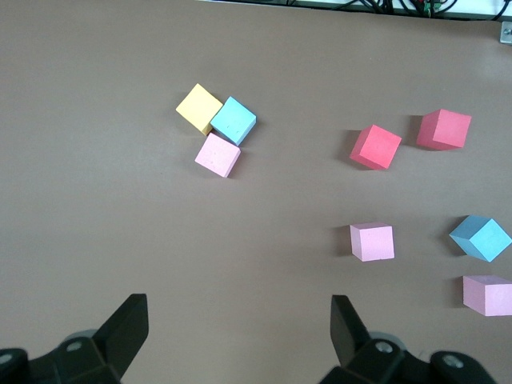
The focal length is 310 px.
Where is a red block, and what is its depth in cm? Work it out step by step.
Position in the image: (374, 151)
Opposite edges: (367, 165), (383, 130)
Apparent span = √((383 − 367)² + (165 − 130)²) = 38 px
True span ≈ 7.1 cm
Depth = focal length × true span ÷ apparent span = 310 × 7.1 ÷ 38 = 57.9 cm
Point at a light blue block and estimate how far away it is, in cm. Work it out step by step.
Position in the image: (234, 122)
Opposite edges: (220, 110), (248, 132)
Apparent span = √((248 − 220)² + (132 − 110)²) = 36 px
True span ≈ 6.5 cm
Depth = focal length × true span ÷ apparent span = 310 × 6.5 ÷ 36 = 56.0 cm
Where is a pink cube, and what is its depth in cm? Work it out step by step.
Position in the image: (443, 131)
Opposite edges: (439, 149), (448, 110)
Apparent span = √((448 − 439)² + (149 − 110)²) = 40 px
True span ≈ 7.3 cm
Depth = focal length × true span ÷ apparent span = 310 × 7.3 ÷ 40 = 56.6 cm
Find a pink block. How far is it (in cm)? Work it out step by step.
Position in the image: (218, 156)
Opposite edges: (202, 147), (233, 163)
Apparent span = √((233 − 202)² + (163 − 147)²) = 35 px
True span ≈ 6.3 cm
Depth = focal length × true span ÷ apparent span = 310 × 6.3 ÷ 35 = 55.8 cm
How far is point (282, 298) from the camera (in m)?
0.64
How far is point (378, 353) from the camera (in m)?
0.10
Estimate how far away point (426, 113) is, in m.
0.62
